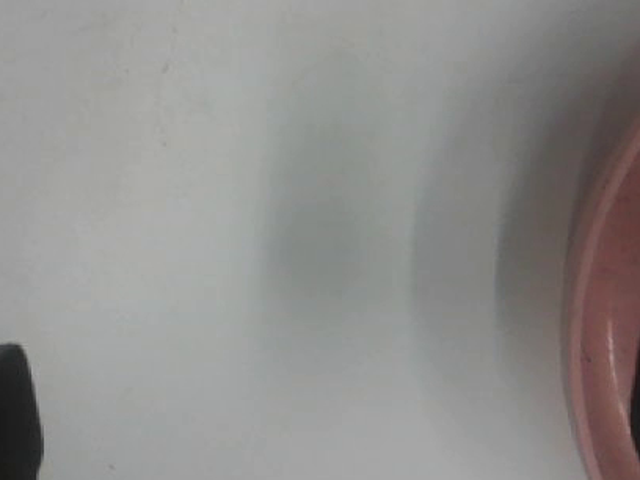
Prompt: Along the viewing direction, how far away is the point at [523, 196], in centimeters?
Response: approximately 23.2 centimeters

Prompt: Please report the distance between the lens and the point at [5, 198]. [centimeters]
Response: approximately 23.1 centimeters

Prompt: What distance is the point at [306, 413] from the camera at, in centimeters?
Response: approximately 24.0 centimeters

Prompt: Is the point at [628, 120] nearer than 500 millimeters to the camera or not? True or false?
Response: true

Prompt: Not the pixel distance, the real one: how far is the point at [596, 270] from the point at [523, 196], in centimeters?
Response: approximately 3.0 centimeters

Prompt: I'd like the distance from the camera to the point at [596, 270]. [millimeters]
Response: approximately 230 millimeters

